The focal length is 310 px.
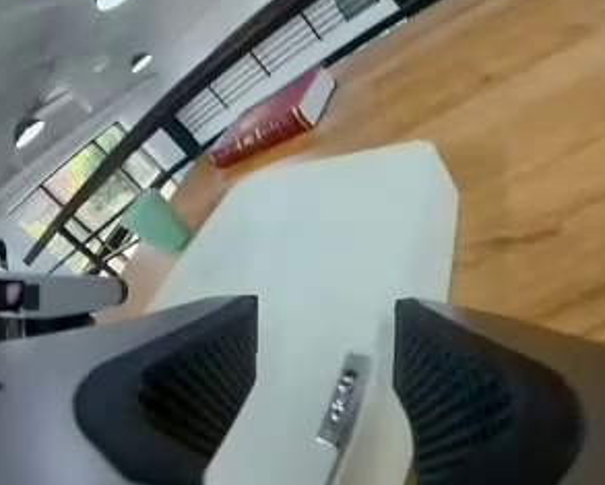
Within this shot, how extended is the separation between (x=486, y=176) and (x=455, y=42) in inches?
11.62

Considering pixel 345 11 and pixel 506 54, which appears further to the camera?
pixel 345 11

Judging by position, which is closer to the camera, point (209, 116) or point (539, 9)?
point (539, 9)

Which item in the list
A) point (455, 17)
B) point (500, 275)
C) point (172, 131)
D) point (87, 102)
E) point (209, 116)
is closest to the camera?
point (500, 275)

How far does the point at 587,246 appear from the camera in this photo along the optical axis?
137 mm

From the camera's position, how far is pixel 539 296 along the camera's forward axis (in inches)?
5.74

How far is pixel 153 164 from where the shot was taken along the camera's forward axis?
656.9 centimetres

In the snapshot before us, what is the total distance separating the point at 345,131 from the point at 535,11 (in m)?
0.32

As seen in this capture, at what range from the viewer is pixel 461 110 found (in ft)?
0.89

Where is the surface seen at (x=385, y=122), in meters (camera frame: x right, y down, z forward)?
(0.103, -0.144, 0.352)

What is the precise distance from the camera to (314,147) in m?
0.43

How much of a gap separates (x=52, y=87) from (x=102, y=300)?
5.77m

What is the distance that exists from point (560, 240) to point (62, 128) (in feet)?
20.59

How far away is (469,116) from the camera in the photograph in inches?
10.19

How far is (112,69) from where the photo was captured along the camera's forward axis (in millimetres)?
4874

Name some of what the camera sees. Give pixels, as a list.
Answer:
- board (321,246)

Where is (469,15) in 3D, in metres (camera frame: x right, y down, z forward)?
(0.288, -0.367, 0.383)

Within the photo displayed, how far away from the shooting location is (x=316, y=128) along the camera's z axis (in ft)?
1.54
